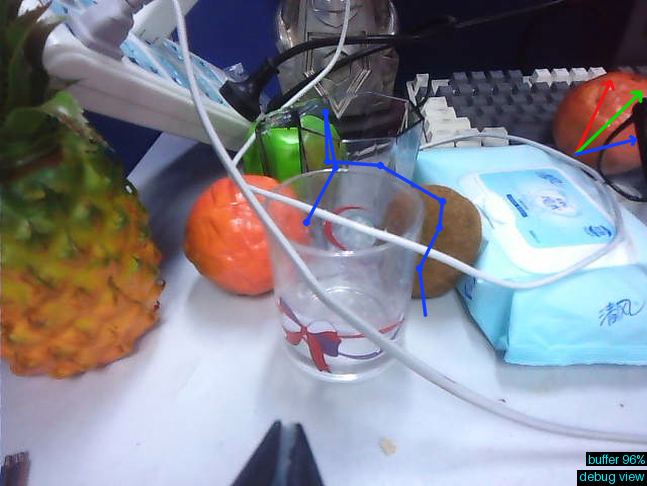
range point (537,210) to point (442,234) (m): 0.083
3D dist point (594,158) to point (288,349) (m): 0.271
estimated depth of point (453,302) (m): 0.297
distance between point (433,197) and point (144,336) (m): 0.195
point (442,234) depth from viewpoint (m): 0.261
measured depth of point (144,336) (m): 0.282
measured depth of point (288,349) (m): 0.259
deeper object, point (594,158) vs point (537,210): point (594,158)
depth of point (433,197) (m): 0.272
